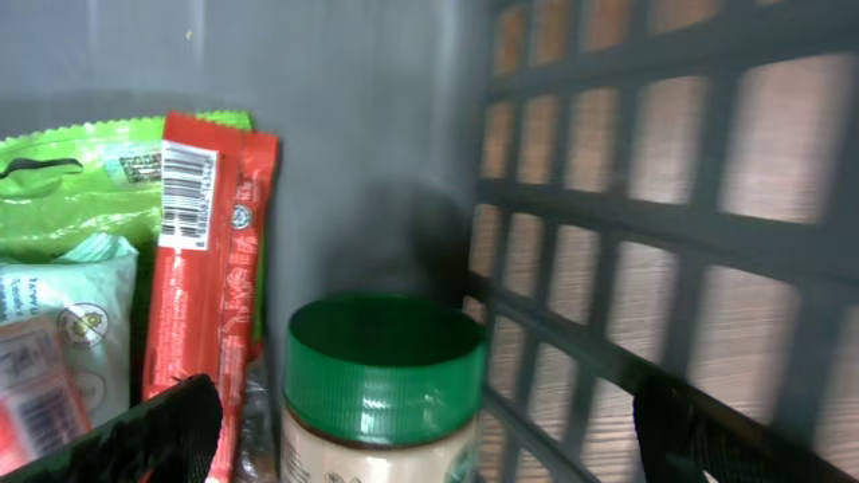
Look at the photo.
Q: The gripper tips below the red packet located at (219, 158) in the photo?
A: Yes.
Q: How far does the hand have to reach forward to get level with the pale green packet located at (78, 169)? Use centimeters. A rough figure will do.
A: ~5 centimeters.
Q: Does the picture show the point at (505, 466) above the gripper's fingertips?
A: No.
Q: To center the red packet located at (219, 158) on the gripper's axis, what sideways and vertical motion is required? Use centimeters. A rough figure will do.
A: Left: 7 centimeters, up: 4 centimeters.
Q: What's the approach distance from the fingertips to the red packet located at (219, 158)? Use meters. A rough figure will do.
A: ~0.06 meters.
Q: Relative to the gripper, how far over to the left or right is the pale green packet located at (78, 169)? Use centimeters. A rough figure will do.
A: Left: 10 centimeters.
